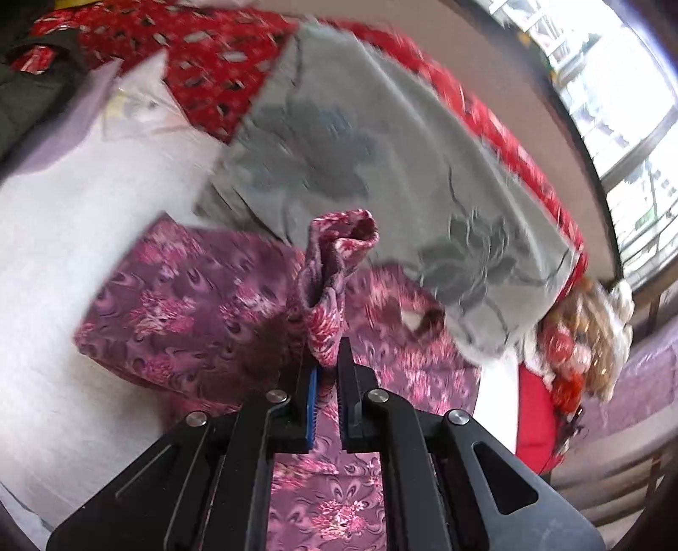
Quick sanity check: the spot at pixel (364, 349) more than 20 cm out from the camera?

yep

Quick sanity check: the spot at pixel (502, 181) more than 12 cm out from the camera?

yep

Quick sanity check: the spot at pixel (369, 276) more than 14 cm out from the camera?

yep

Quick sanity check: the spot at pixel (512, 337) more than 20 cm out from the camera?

yep

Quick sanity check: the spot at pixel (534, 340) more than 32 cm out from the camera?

yep

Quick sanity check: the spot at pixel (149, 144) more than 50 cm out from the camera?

nope

